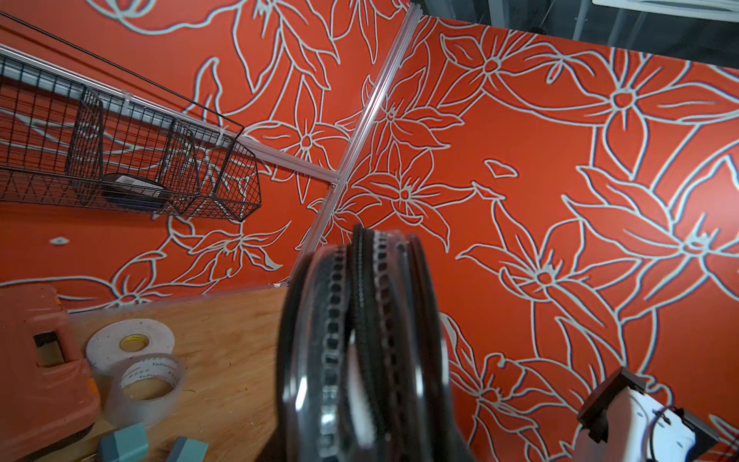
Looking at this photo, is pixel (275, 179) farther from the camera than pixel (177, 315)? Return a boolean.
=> true
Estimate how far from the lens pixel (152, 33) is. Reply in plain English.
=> Roughly 41.2 centimetres.
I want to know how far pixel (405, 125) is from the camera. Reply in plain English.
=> I'd say 80.5 centimetres.
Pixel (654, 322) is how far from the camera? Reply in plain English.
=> Its depth is about 49.9 centimetres.
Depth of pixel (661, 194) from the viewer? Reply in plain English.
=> 50.7 centimetres or so.
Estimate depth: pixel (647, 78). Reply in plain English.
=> Estimated at 52.8 centimetres.
